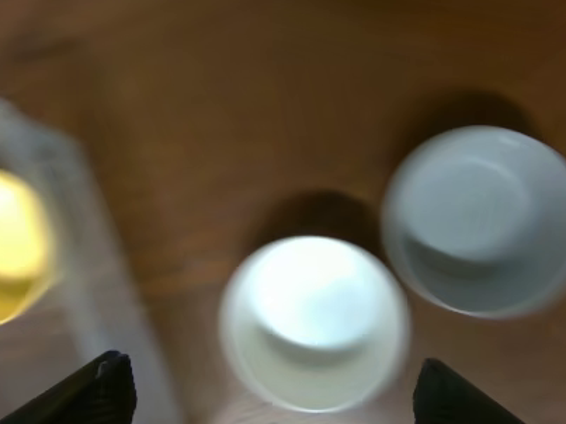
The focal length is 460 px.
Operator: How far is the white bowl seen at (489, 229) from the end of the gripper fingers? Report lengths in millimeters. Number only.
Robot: 279
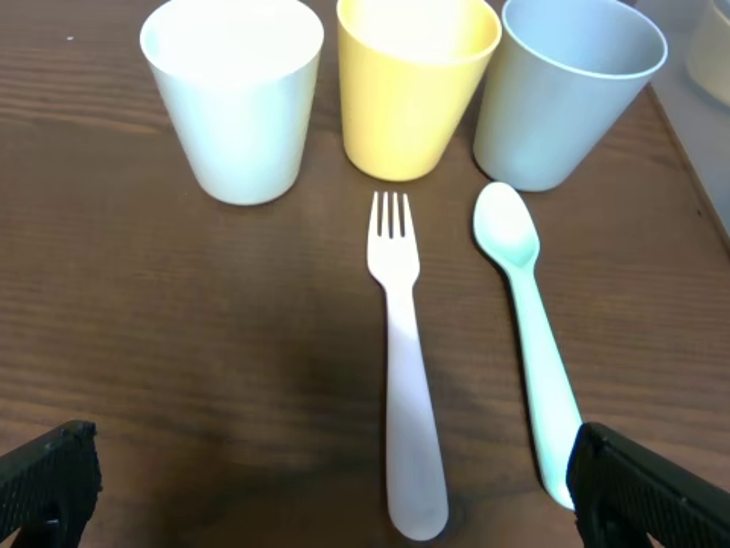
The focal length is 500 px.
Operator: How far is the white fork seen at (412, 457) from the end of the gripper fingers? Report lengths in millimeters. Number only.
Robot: 109
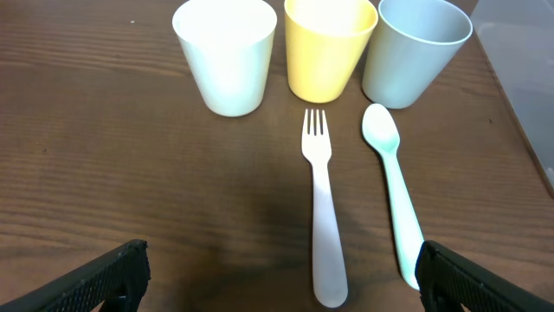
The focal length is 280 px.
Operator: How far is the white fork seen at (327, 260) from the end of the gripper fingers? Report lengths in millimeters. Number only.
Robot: 109
